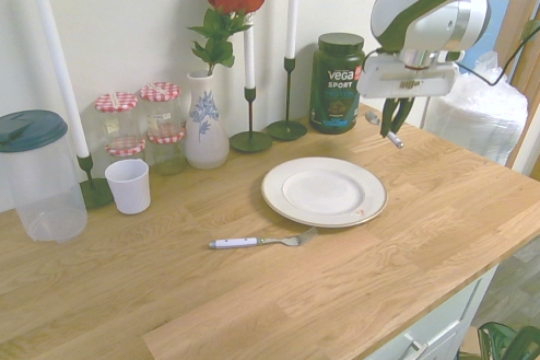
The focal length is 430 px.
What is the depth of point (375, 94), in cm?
83.7
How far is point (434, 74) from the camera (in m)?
0.84
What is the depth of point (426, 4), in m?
0.57
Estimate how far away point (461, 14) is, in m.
0.64
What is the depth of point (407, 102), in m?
0.87
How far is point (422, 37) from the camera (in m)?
0.66
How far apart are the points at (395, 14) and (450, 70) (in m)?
0.27
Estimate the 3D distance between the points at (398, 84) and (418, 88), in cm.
4.6
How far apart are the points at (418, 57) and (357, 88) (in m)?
0.12
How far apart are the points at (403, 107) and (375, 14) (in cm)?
25.9
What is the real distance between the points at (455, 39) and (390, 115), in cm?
23.1
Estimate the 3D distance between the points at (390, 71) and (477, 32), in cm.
17.5
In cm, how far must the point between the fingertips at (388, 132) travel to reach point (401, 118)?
4.4
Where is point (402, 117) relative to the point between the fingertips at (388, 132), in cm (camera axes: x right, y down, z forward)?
1.8, -2.6, -3.5
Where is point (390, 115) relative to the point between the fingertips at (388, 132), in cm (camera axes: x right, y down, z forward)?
-1.1, -2.8, -4.4
